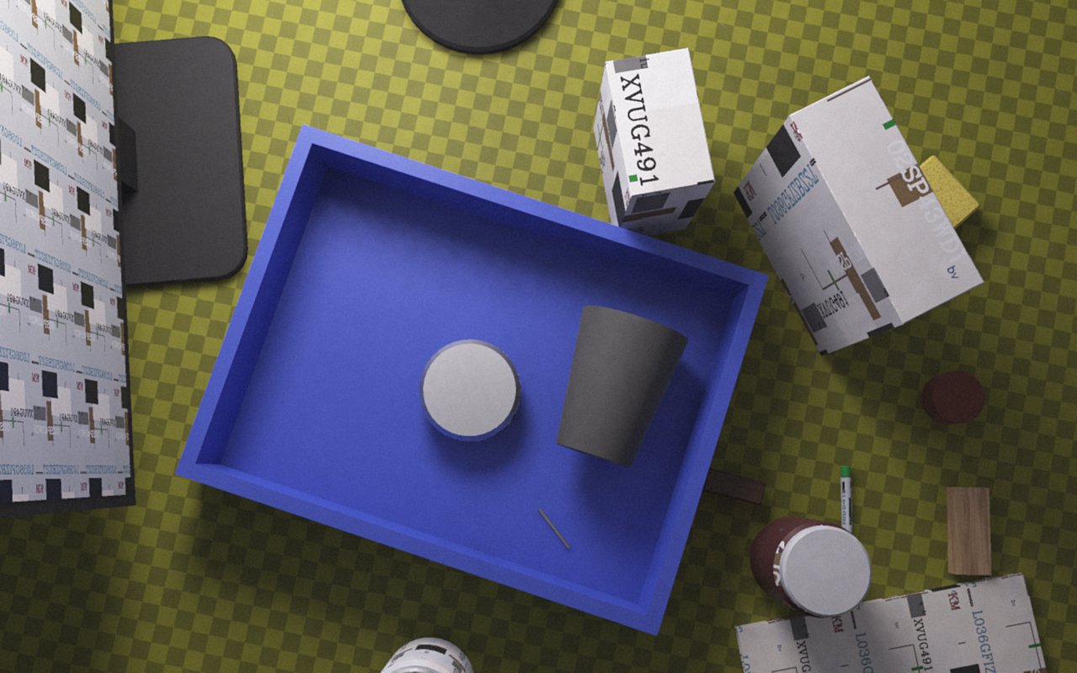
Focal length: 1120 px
Input: Of the monitor at (82, 234) and the block at (968, 531), which lies nearer to the camera?
Output: monitor
Input: Is it more than 1.4 m from the camera to pixel (763, 232)?
Output: no
Input: What's the range from the camera to the jar at (811, 566)? In metres, please.
Output: 0.84
